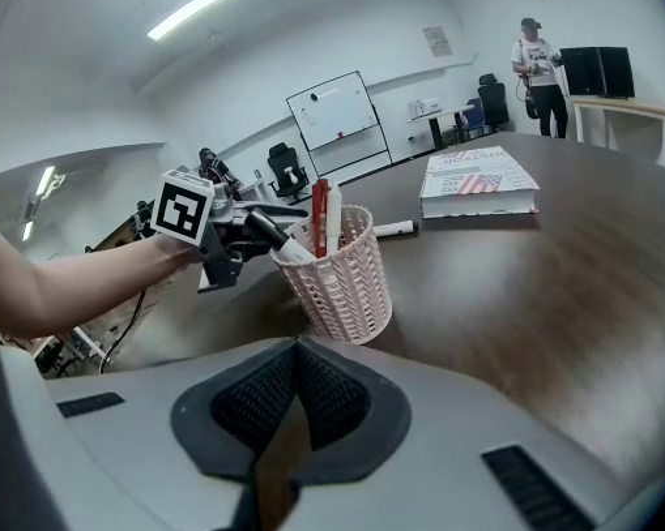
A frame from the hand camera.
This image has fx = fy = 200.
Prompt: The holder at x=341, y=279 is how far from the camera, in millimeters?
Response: 134 mm

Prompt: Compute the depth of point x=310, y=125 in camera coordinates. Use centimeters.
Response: 261.0 cm

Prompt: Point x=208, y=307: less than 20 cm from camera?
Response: No

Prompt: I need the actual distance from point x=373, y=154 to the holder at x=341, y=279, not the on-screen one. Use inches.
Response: 138.3 in

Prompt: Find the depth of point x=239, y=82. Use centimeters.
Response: 211.6 cm

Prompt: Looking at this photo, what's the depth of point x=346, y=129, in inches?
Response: 106.5 in

